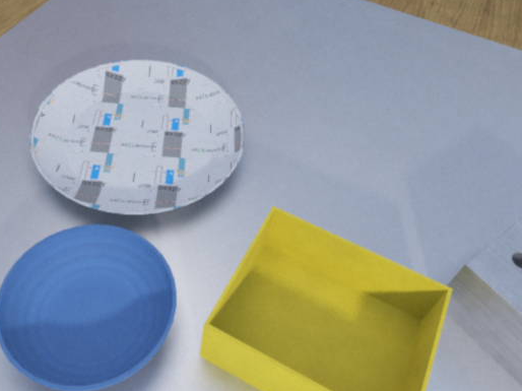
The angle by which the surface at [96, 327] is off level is 0 degrees.
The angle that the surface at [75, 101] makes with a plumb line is 61 degrees.
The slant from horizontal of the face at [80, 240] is 62 degrees.
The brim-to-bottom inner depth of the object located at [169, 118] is 20mm.
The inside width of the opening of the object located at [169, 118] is 211mm.
